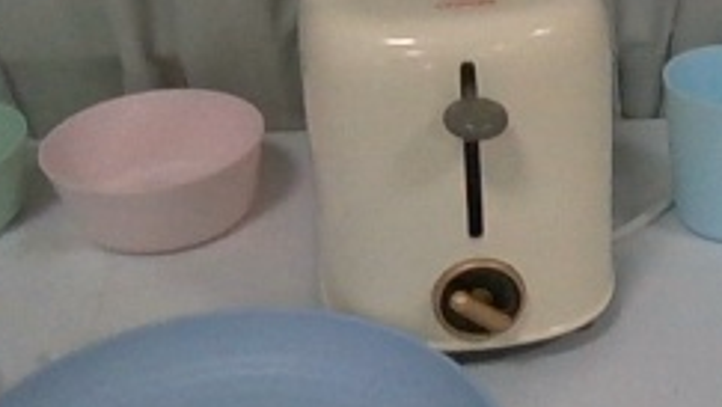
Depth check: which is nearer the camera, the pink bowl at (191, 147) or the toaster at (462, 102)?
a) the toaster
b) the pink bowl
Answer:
a)
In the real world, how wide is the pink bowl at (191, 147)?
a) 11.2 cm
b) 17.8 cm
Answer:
a)
